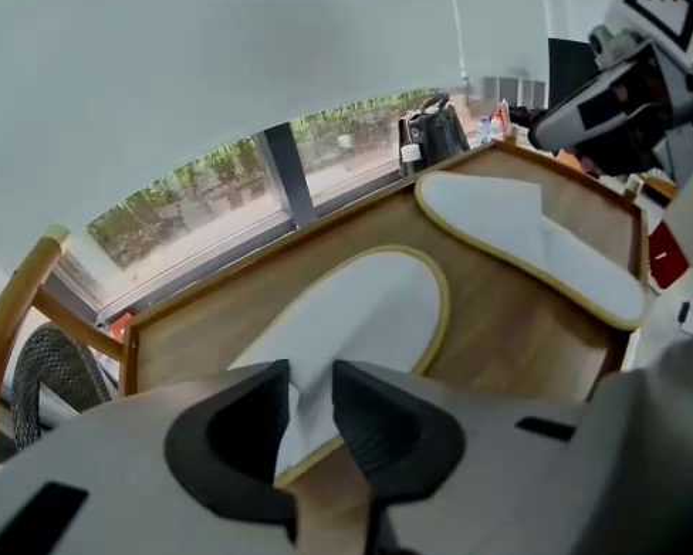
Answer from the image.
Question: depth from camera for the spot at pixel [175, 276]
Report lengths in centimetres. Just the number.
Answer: 60.2

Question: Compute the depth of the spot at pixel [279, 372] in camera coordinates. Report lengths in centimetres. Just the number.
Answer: 9.1

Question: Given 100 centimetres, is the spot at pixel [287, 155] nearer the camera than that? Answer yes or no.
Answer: yes

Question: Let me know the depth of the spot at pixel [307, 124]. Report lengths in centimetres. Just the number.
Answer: 71.0

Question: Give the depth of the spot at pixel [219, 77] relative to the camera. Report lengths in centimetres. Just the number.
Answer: 29.2

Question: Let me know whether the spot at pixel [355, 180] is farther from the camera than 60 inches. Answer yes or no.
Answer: no

